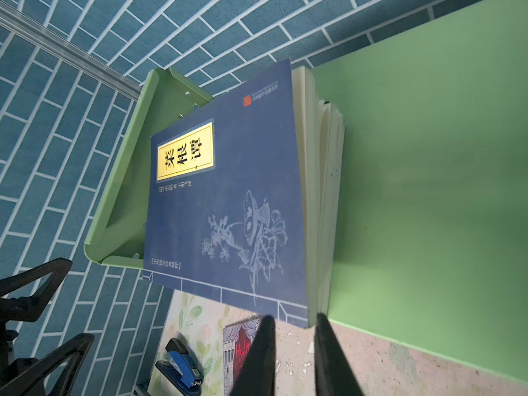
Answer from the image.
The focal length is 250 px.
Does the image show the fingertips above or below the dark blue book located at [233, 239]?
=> Below.
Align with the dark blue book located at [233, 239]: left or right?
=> Left.
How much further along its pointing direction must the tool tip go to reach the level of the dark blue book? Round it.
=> About 7cm.
